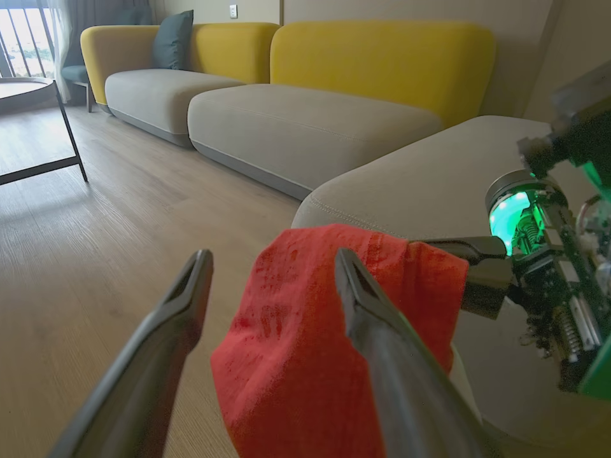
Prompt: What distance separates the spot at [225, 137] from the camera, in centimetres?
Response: The depth is 139.2 cm.

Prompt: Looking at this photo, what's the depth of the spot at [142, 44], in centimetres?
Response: About 225.4 cm from the camera.

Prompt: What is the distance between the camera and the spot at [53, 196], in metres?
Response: The depth is 1.252 m.

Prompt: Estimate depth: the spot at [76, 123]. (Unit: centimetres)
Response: Close to 215.4 cm.

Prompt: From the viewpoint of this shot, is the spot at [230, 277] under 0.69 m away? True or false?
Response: false

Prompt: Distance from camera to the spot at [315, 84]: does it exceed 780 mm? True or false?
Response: true

